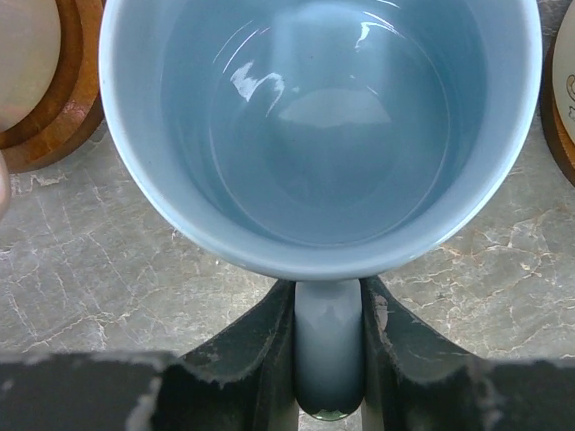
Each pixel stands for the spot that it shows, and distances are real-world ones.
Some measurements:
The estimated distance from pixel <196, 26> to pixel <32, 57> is 9.0 cm.
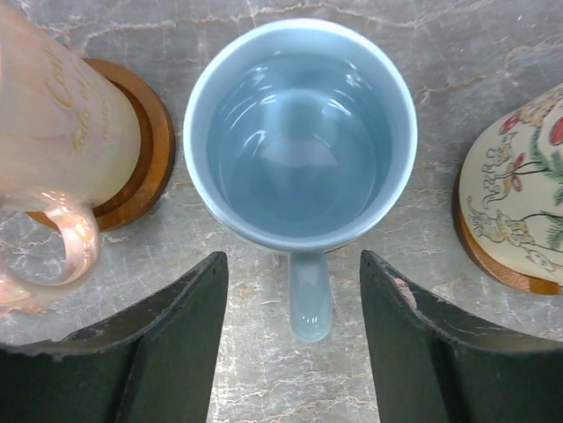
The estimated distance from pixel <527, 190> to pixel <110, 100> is 20.3 cm.
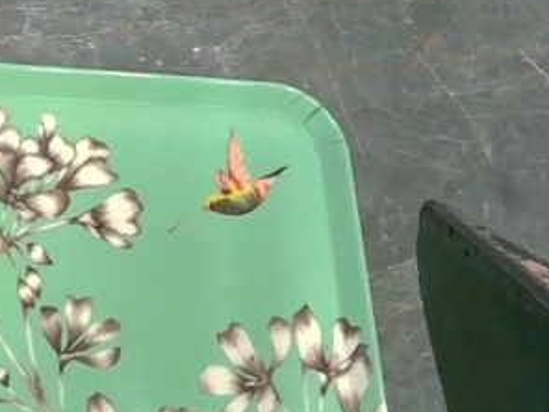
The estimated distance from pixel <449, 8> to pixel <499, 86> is 6.4 cm.
